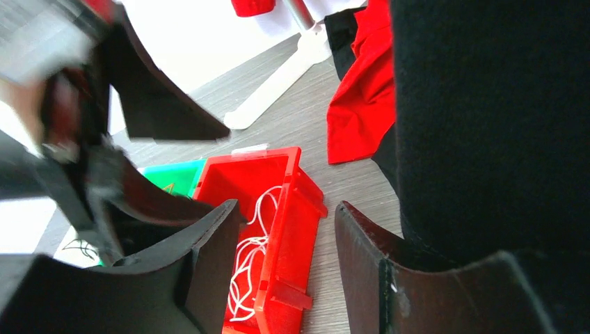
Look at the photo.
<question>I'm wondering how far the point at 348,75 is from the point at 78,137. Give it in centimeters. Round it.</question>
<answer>Estimated: 27 centimeters.</answer>
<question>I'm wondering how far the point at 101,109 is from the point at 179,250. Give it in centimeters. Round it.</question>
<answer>Estimated: 11 centimeters.</answer>
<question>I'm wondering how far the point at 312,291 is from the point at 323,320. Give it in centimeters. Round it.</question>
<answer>Estimated: 3 centimeters.</answer>
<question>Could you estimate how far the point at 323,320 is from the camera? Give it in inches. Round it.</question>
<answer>Close to 10 inches.</answer>
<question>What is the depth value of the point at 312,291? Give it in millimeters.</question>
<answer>Roughly 280 millimeters from the viewpoint.</answer>
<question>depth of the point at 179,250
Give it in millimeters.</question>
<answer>About 83 millimeters from the camera.</answer>
